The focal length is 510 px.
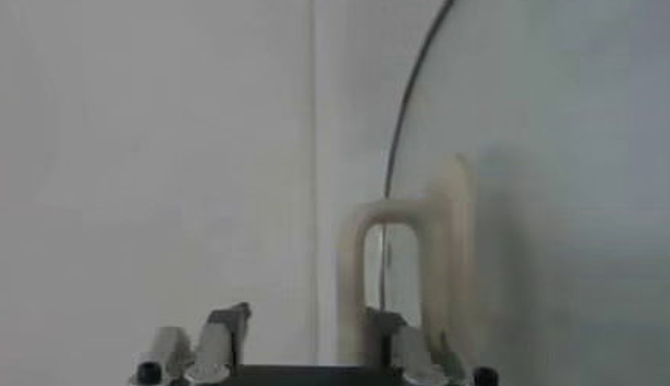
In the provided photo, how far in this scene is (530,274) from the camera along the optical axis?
8.01 inches

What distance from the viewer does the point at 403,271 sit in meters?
0.325

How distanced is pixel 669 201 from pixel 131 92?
49.1cm

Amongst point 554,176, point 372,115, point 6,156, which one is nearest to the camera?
point 554,176

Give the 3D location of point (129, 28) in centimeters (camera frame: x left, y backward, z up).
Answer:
(21.6, -51.7, 17.2)

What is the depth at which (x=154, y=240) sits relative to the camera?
20.59 inches

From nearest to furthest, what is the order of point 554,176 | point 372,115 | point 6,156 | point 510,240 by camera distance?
point 554,176 < point 510,240 < point 372,115 < point 6,156

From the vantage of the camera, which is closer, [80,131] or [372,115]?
[372,115]

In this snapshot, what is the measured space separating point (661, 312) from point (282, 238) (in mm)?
429

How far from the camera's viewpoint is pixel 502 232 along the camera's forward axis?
0.220 metres

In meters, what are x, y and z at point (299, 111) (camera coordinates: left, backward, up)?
(0.040, -0.554, 0.088)

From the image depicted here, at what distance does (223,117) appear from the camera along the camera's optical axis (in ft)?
1.763

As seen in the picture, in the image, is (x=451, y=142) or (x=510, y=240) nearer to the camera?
(x=510, y=240)

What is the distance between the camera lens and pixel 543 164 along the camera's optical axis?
19.5cm

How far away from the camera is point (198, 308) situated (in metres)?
0.532

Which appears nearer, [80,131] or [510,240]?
[510,240]

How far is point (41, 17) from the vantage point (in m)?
0.497

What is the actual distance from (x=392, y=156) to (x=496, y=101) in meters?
0.119

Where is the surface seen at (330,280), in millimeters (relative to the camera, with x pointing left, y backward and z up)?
(6, -510, -87)

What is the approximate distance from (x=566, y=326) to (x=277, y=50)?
0.440 meters

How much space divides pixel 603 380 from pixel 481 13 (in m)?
0.152

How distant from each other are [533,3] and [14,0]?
515mm

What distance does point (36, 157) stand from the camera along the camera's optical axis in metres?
0.497
